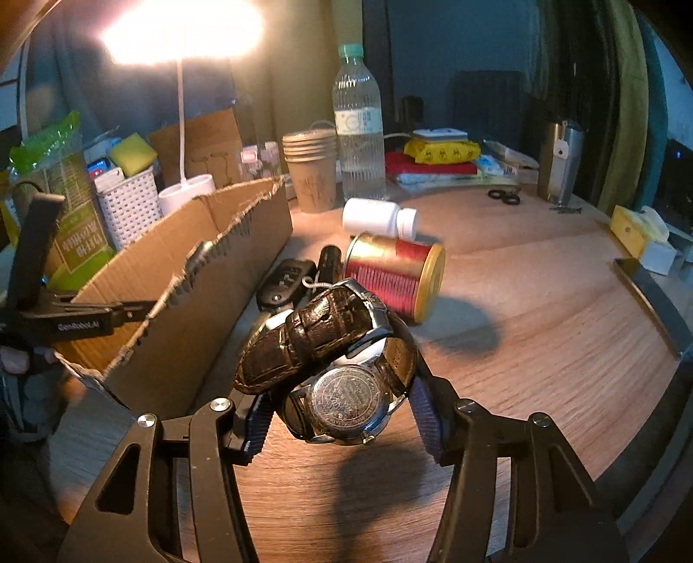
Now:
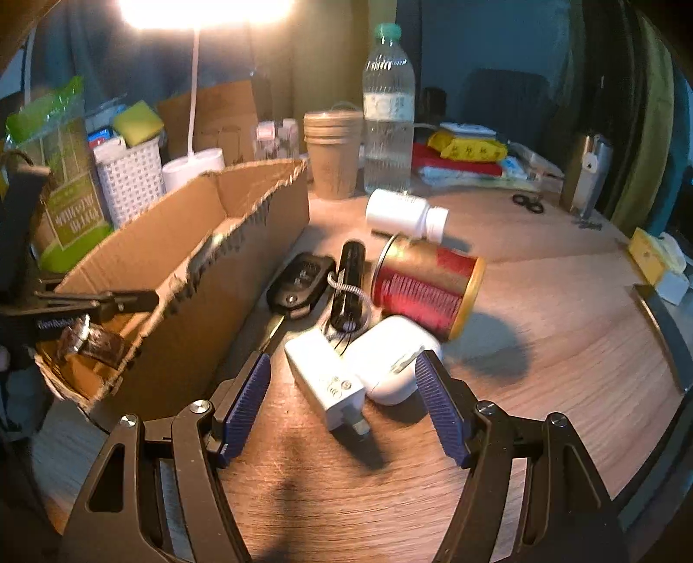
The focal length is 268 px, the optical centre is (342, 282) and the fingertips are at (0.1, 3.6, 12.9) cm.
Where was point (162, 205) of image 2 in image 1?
[160, 226]
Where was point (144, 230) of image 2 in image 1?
[146, 249]
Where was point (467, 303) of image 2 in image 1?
[425, 285]
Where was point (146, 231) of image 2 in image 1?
[148, 250]
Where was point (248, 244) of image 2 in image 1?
[235, 252]
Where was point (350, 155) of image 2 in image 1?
[328, 170]
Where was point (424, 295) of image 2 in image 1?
[386, 282]
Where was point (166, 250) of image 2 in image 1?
[166, 266]
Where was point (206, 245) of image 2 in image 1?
[198, 250]
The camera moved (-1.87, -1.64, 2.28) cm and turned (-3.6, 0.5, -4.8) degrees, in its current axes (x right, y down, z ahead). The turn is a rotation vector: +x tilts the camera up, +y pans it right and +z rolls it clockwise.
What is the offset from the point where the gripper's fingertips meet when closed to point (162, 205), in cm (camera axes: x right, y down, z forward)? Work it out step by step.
Match in image 1: (160, 226)
Lens distortion: too large to triangulate
Estimated depth ≈ 20.5 cm
Right of the camera ≈ -17.2 cm
Down from the camera ≈ -7.4 cm
Offset = (right, down, depth) - fingertips = (-17.2, -7.4, 20.5) - (0.1, 3.6, 12.9) = (-17.3, -11.0, 7.6) cm
If I closed now, would that point be between the fingertips? no
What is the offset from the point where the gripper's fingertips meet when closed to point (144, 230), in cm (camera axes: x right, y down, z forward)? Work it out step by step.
Match in image 1: (146, 249)
Lens distortion: significant, but it mostly cancels in the depth
Without the rotation = (146, 249) rotated by (3.6, -0.5, 4.8) degrees = (144, 215)
Shift in y = 215 - 230 = -15 px
Pixels from centre = 215 - 282 = -67 px
Depth = (focal length · move down - pixels from centre · move ahead) / shift = (268 · (-1.64) - (-67) · 2.28) / (-15) = (-439.52 - (-152.76)) / (-15) = -286.76 / (-15) = 19.1 cm
Right of the camera ≈ -18.0 cm
Down from the camera ≈ -4.8 cm
Offset = (right, down, depth) - fingertips = (-18.0, -4.8, 19.1) - (0.1, 3.6, 12.9) = (-18.1, -8.4, 6.2) cm
If I closed now, would that point be between the fingertips? no
